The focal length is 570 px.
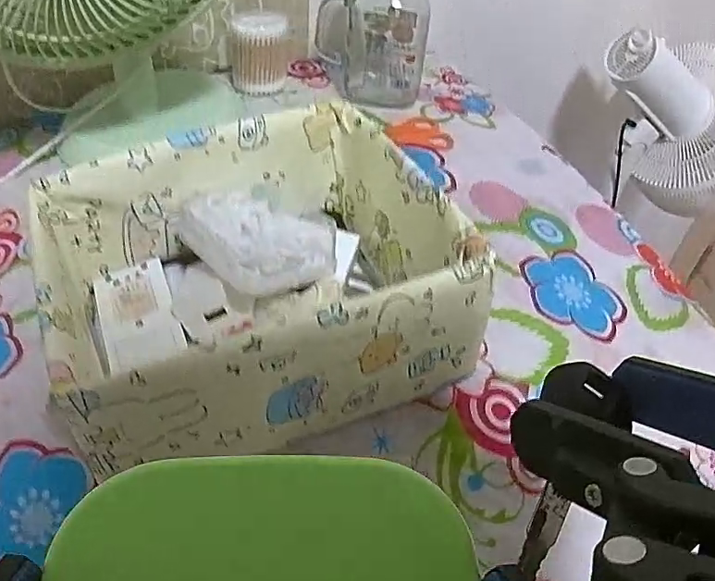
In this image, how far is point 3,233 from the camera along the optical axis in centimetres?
37.8

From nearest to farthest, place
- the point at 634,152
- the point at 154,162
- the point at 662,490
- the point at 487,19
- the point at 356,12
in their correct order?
the point at 662,490 → the point at 154,162 → the point at 356,12 → the point at 487,19 → the point at 634,152

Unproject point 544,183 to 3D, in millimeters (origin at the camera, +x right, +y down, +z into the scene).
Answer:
(168, -100, 487)

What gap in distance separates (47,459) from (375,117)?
0.411 metres

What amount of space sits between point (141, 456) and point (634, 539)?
0.673 ft

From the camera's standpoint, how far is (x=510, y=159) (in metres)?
0.505

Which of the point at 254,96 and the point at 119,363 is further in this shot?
the point at 254,96

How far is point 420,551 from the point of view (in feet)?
0.340

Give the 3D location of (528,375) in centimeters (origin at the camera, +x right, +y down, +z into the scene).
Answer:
(10.6, 4.8, 33.6)

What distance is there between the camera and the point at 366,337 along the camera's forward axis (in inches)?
9.25

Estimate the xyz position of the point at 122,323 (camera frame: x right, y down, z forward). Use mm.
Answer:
(-128, 15, 292)

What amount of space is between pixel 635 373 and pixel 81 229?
0.285 metres

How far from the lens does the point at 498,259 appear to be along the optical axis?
40.5 cm

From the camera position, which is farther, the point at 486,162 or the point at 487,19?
the point at 487,19

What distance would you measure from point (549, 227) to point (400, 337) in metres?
0.250

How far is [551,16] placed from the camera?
725mm

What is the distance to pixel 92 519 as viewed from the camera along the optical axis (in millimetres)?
96

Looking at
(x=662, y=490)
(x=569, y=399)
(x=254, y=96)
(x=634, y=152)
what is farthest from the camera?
(x=634, y=152)

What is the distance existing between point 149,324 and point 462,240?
16.9 cm

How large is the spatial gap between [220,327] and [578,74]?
789mm

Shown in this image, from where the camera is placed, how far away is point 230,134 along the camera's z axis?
31.1 cm

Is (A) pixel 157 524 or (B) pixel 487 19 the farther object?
(B) pixel 487 19

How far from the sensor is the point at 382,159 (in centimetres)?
31.5
